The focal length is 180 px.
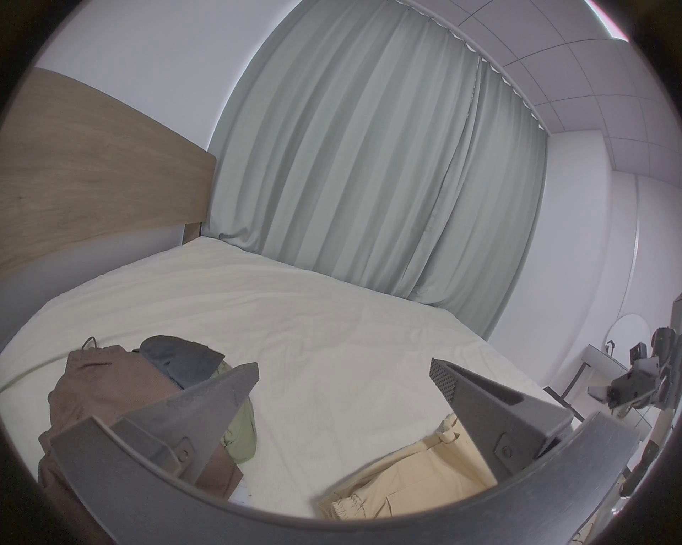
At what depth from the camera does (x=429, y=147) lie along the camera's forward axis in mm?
1048

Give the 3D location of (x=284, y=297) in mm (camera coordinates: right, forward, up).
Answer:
(-212, 675, -93)

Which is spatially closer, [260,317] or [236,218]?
[260,317]

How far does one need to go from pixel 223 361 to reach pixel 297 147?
1.101m

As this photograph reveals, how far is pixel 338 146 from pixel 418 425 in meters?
1.254

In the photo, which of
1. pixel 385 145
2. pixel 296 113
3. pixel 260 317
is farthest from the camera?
pixel 385 145

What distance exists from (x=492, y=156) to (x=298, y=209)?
165.0cm

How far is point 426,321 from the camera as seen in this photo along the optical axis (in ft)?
3.356

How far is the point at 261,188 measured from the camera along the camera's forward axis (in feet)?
3.154

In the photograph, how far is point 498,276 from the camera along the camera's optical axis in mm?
1453

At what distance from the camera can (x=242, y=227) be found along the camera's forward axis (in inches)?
39.20

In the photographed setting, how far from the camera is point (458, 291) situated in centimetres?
144.5

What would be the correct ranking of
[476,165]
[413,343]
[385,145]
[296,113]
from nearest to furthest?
[413,343], [296,113], [385,145], [476,165]

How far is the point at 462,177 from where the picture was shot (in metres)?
1.112

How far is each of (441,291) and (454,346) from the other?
69.2 centimetres

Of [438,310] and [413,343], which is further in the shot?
[438,310]

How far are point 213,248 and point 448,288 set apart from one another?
1.666 m

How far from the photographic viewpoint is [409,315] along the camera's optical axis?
102.2 centimetres

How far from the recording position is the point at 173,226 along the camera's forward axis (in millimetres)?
691

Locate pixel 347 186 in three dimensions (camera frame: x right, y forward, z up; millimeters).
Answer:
(39, 1077, 539)

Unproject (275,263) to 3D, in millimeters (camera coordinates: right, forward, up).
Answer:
(-373, 1020, 56)

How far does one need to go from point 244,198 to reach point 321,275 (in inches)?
25.93

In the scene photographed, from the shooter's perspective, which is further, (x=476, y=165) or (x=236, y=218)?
(x=476, y=165)
